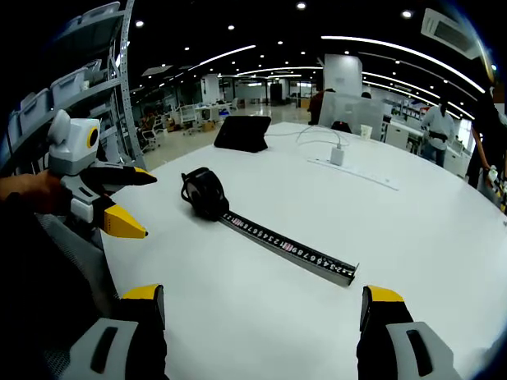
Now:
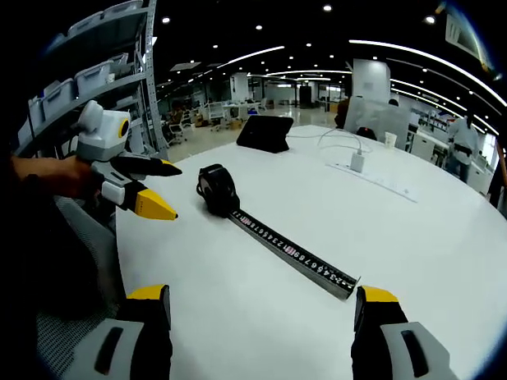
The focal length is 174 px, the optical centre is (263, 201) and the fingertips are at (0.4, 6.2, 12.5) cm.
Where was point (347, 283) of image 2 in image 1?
[347, 270]
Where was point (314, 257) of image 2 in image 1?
[311, 250]
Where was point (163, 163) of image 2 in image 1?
[136, 172]
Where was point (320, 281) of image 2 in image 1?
[321, 272]
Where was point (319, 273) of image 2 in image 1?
[319, 265]
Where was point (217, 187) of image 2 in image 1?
[205, 191]
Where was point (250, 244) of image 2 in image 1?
[244, 245]
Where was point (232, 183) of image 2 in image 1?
[220, 186]
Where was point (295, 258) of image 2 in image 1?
[293, 253]
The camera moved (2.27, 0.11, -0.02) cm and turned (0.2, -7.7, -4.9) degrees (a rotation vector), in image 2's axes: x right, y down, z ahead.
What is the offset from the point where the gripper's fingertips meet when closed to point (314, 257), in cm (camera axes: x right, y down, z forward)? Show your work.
In image 1: (311, 250)
Lens distortion: small
With the camera's turn undone = (311, 250) rotated by (-0.2, 7.7, 4.9) degrees = (333, 258)
Shift in x = 333 - 314 = 19 px
Pixels from centre = 333 - 263 = 70 px
Depth = (focal length * move right - pixels from centre * move ahead) / shift = (174 * 2.27 - 70 * (-0.02)) / 19 = (394.98 - (-1.4)) / 19 = 396.38 / 19 = 20.9 cm
Right of the camera ~ 6.5 cm
Down from the camera ~ 7.1 cm
From the fingertips = (right, down, depth) - fingertips = (6.5, 7.1, 20.9) - (0.4, 6.2, 12.5) = (6.1, 0.9, 8.4) cm
Between the fingers? no
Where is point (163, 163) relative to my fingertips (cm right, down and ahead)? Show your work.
In image 1: (136, 172)
Lens distortion: too large to triangulate
Depth ~ 25.4 cm
Right of the camera ~ -16.9 cm
Down from the camera ~ -6.4 cm
From the fingertips = (right, down, depth) - fingertips = (-16.9, -6.4, 25.4) - (0.4, 6.2, 12.5) = (-17.3, -12.6, 12.9) cm
Between the fingers? no
